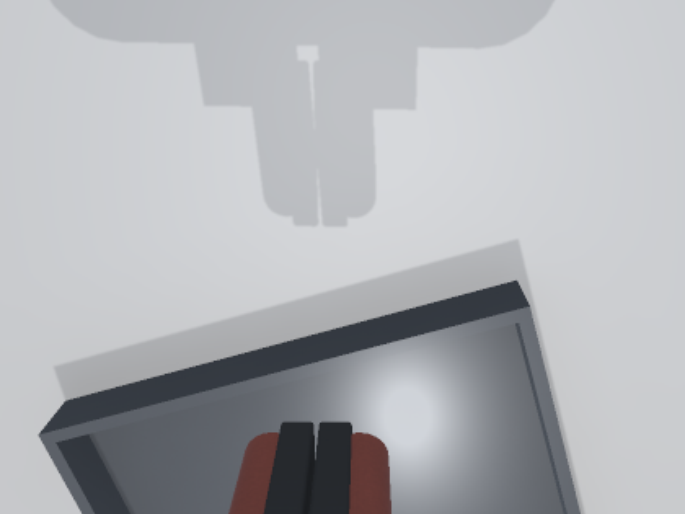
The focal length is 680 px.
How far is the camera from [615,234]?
0.18 m

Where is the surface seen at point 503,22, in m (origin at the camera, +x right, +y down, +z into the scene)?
(0.039, -0.058, 0.164)

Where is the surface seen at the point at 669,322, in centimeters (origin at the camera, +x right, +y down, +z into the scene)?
(9.3, 1.9, 18.9)

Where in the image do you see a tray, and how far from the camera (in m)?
(411, 400), 0.199 m

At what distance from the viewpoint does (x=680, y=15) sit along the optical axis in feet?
0.53

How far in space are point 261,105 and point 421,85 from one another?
1.62 inches

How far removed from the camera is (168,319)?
198mm

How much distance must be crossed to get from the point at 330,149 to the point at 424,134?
0.03 metres

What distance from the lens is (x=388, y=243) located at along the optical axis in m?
0.19

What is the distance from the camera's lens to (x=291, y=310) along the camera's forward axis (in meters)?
0.20

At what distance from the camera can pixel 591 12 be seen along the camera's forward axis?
0.532 feet

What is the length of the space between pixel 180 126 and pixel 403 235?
0.07 m

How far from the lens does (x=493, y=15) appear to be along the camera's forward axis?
0.16 meters

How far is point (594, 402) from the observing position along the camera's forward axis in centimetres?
20.0

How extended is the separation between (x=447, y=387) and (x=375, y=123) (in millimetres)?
80
